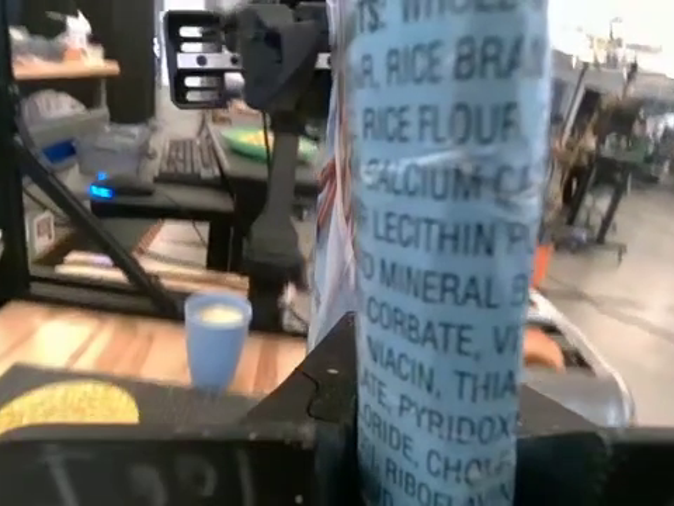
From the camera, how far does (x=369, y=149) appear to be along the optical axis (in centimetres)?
5.7

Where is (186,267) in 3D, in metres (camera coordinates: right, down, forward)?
(-0.271, 0.027, 0.818)

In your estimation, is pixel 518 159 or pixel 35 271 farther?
pixel 35 271

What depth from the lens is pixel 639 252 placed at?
469.6 centimetres

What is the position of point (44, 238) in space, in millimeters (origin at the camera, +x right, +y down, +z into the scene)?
(-1516, -76, 2349)

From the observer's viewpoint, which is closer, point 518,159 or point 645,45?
point 518,159

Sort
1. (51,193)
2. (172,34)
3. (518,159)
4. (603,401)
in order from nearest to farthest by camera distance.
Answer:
(518,159) → (172,34) → (603,401) → (51,193)

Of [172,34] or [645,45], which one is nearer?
[172,34]

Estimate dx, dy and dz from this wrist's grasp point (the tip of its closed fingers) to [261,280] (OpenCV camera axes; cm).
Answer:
(-12.2, 2.1, 56.2)

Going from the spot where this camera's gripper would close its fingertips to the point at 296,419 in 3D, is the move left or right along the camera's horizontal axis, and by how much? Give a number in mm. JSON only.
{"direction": "left", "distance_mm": 17}

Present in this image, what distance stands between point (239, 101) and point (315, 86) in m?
0.06

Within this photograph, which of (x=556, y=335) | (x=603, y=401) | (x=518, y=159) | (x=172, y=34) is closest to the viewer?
(x=518, y=159)

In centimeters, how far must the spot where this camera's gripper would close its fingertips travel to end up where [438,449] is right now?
5.2

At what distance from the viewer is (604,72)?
3.96 m

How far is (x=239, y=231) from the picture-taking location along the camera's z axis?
1071 mm

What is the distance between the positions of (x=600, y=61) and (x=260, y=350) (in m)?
4.47

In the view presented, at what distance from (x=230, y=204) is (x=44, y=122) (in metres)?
2.27

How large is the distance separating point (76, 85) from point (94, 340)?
2.89 m

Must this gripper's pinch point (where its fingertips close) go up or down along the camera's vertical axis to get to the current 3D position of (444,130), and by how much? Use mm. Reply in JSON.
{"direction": "up", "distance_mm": 33}

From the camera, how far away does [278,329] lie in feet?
2.33

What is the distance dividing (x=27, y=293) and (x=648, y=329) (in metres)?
3.82

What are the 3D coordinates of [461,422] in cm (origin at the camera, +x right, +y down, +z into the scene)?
(1.6, 2.1, 5.6)

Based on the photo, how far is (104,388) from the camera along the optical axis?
457 mm

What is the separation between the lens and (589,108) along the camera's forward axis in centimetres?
395.6

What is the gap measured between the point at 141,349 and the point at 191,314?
5.25 inches

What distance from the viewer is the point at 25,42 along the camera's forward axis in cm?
219.5

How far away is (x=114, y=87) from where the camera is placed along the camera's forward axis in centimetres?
345.1
